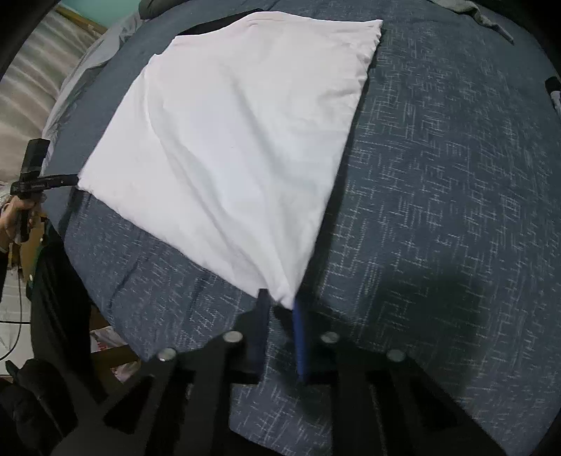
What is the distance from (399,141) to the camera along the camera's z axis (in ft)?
0.437

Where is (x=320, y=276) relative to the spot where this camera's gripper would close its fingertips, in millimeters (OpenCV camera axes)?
(26, -14, 8)

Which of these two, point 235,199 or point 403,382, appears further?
point 235,199

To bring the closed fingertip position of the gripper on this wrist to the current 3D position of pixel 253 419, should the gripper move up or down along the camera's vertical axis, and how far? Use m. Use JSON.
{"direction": "down", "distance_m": 0.106}

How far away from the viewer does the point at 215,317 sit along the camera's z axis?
15.4 centimetres

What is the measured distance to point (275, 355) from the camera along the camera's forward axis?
13.3cm

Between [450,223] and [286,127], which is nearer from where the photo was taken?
[450,223]

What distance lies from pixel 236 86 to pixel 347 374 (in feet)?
0.812

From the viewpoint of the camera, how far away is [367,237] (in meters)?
0.133

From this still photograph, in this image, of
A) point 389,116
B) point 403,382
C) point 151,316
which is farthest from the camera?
point 151,316

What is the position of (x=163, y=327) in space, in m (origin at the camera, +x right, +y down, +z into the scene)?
(-0.108, 0.081, 0.171)

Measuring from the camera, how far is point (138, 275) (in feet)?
0.627

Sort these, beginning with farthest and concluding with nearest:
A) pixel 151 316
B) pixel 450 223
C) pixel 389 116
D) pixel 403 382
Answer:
pixel 151 316
pixel 389 116
pixel 450 223
pixel 403 382

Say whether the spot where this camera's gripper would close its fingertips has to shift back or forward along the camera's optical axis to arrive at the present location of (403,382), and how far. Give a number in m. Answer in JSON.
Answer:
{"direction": "back", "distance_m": 0.081}

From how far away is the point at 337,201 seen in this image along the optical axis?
142mm

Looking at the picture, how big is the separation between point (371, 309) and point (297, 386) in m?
0.074

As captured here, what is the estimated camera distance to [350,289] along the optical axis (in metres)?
0.130

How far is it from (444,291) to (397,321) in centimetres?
3.9

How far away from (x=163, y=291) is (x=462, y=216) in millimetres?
254

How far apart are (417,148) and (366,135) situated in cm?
4.2

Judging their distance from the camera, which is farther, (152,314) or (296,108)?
(152,314)

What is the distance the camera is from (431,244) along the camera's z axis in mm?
117

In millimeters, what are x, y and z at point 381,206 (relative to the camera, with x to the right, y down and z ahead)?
(69, -24, 133)

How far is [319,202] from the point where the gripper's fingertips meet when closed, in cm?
6.7

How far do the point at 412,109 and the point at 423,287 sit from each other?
145 millimetres

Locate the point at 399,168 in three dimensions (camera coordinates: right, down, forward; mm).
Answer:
(87, -53, 132)

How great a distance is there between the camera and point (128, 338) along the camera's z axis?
0.613 ft
